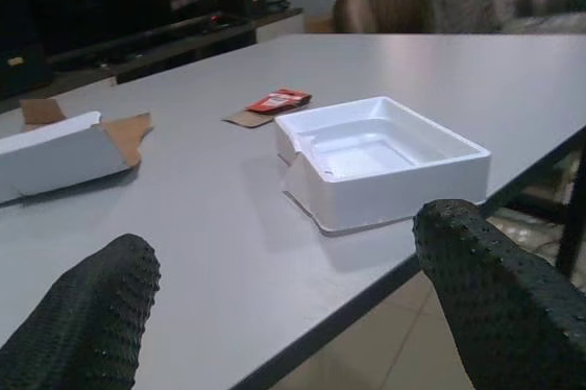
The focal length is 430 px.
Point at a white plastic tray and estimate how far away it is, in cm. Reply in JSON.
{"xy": [369, 161], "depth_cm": 36.7}
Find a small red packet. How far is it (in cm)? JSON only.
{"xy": [284, 100], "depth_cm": 52.5}
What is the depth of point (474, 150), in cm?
28.3
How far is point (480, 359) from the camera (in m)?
0.075
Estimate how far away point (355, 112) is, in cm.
40.7
